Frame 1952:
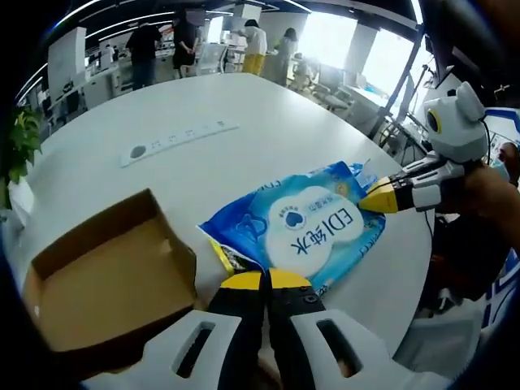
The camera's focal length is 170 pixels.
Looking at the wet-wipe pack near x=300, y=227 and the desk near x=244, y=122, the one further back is the desk.
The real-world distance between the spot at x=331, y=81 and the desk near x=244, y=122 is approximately 268.3 cm.
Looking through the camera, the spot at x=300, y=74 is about 319.6 cm away.
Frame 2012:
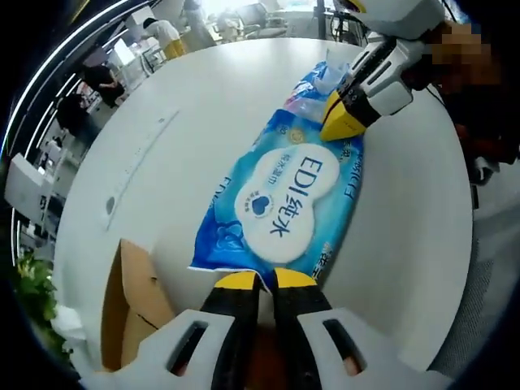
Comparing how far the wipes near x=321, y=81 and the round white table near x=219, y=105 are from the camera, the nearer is the wipes.
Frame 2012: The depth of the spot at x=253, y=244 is 13.0 cm.
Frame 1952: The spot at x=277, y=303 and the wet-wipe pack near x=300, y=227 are 8.0 cm apart.
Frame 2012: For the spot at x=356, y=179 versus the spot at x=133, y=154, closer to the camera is the spot at x=356, y=179.
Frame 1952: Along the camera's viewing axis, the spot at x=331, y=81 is 221.6 cm out.
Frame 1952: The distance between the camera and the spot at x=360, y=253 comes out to 13.9 cm.
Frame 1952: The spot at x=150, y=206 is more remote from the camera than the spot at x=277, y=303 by 11.8 cm.
